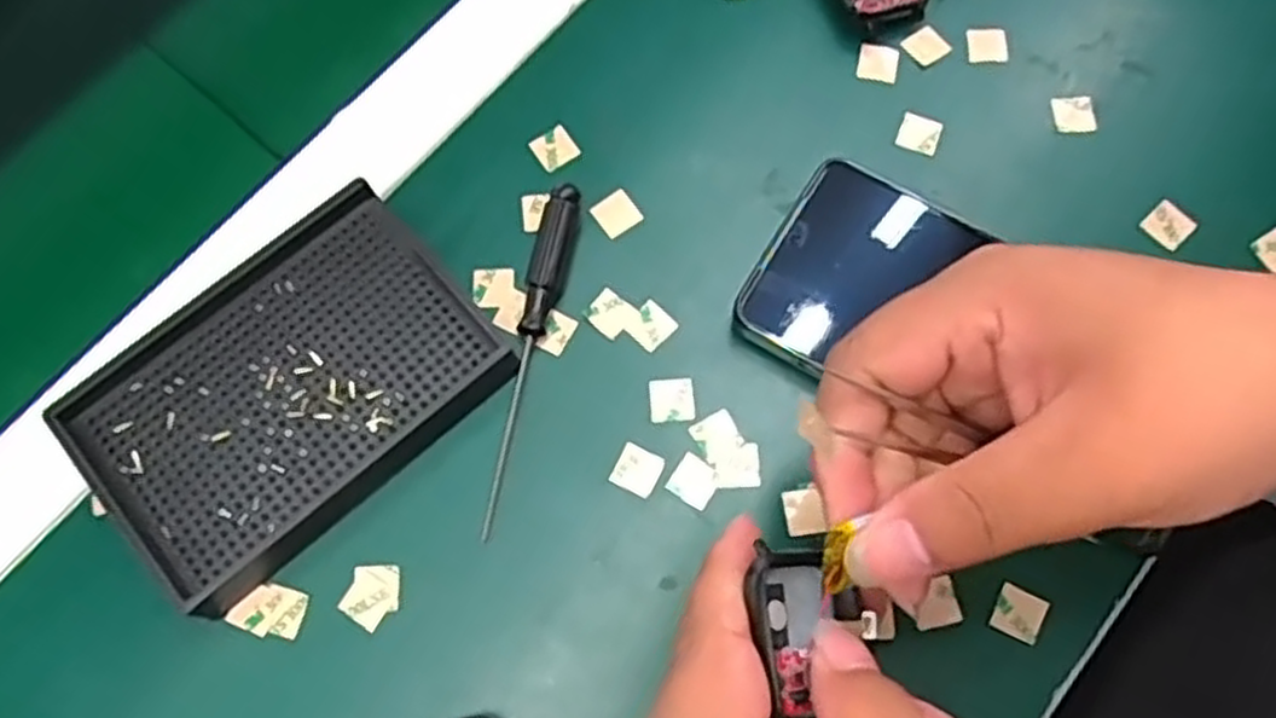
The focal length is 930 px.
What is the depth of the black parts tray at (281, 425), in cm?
32.9
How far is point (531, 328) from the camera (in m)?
0.33
